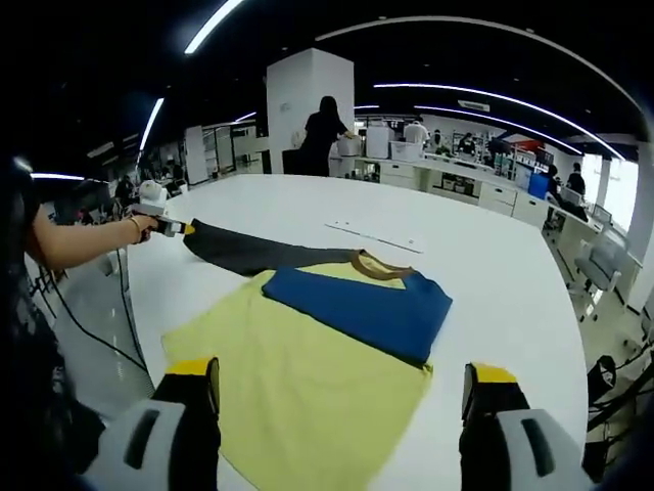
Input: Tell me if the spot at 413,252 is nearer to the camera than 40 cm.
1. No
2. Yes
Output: 1
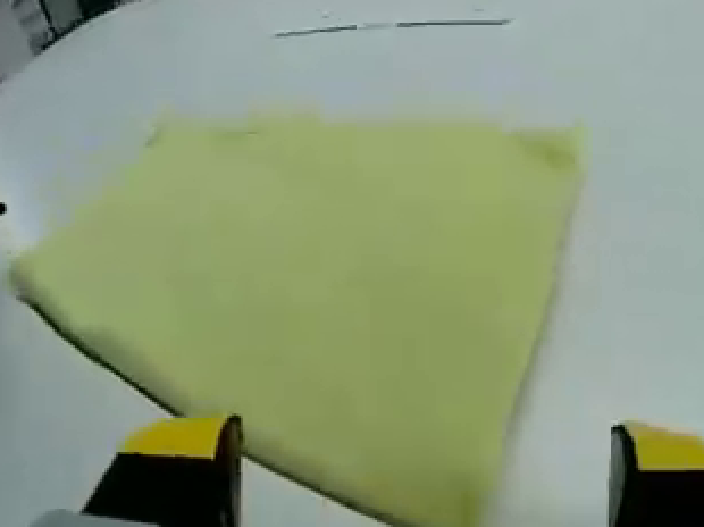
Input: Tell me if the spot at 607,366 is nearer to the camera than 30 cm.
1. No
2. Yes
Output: 2
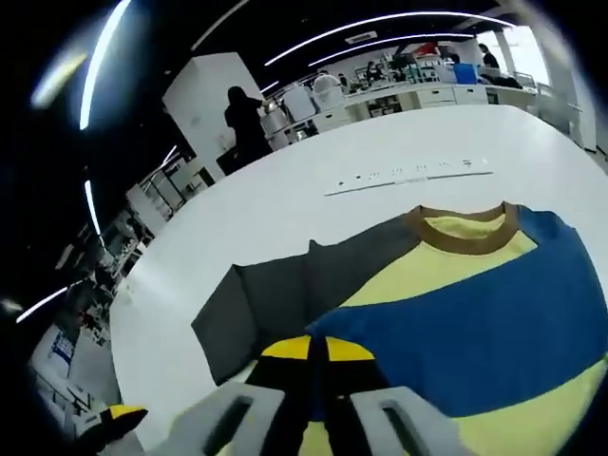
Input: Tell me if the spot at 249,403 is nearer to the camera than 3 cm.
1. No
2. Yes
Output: 1
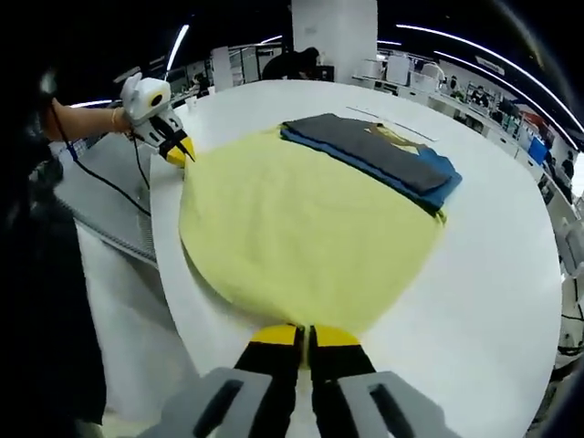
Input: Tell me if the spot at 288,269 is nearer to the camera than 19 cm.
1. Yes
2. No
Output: 1
